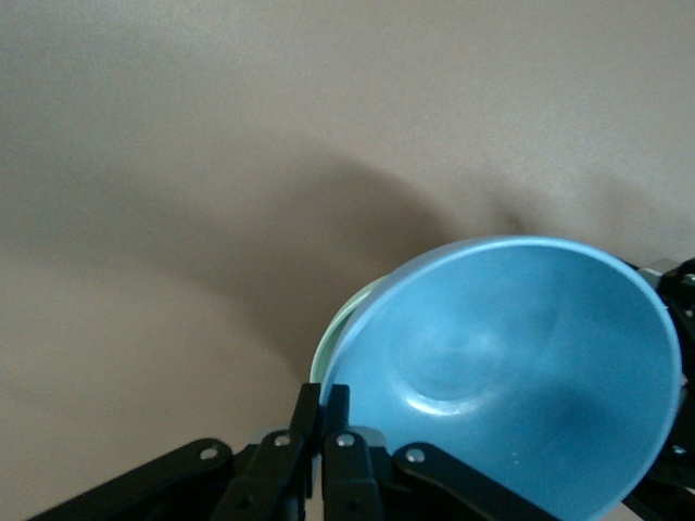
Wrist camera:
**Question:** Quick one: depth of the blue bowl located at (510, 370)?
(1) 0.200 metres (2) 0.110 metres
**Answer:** 1

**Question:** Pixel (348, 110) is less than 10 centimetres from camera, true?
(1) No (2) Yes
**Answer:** 1

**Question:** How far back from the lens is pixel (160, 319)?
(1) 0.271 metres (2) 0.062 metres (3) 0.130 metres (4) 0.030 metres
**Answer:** 1

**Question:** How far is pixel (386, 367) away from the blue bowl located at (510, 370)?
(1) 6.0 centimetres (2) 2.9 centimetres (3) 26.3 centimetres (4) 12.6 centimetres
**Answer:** 1

